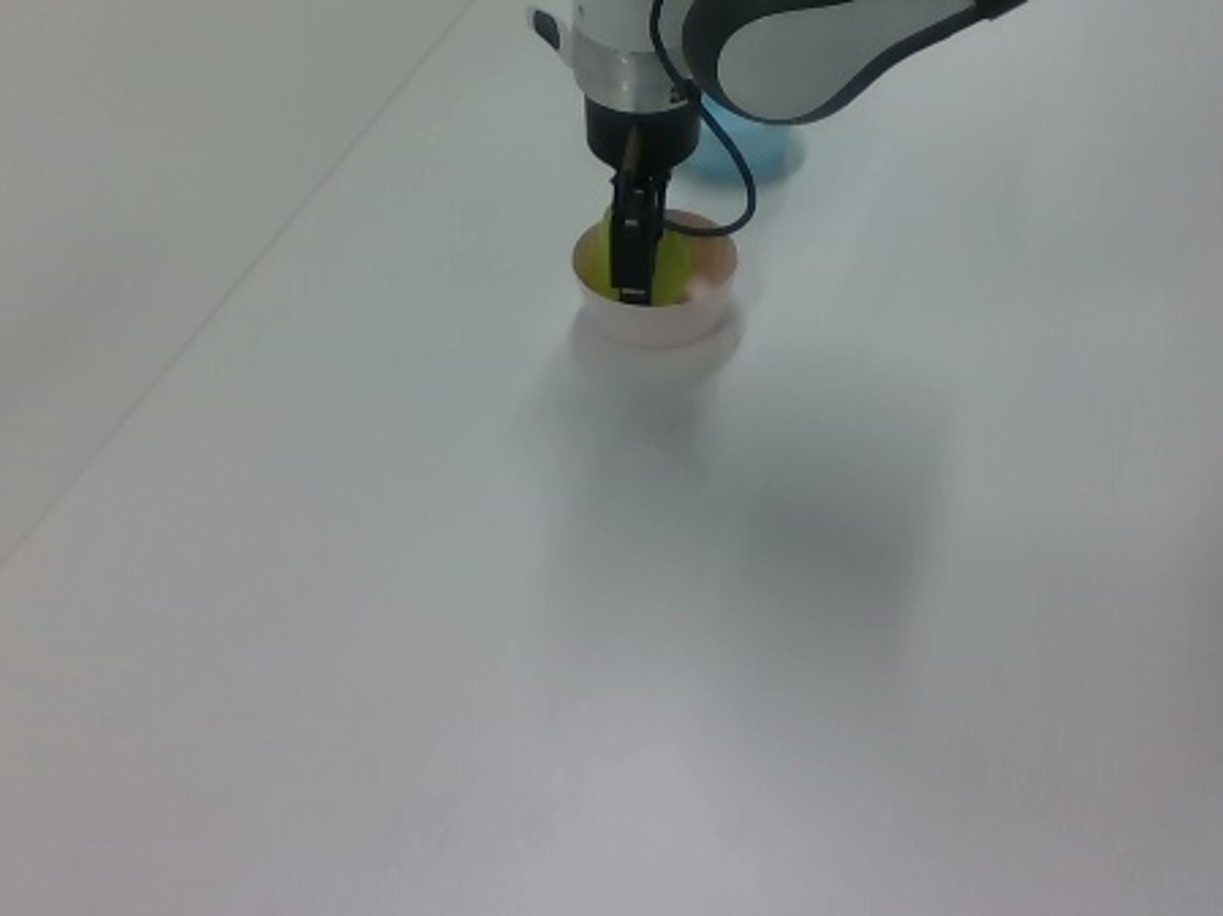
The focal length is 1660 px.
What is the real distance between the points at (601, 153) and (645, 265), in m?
0.077
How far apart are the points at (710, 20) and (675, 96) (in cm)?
13.9
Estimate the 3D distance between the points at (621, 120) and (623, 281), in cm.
11.3
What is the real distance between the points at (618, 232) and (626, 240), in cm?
0.8
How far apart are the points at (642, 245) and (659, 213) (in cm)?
4.1
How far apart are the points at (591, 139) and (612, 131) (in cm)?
2.7
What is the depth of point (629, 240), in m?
1.051
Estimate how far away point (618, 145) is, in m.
1.039
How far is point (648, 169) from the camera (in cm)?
104.9
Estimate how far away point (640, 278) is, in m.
1.077
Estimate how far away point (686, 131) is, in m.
1.040
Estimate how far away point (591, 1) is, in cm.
97.3
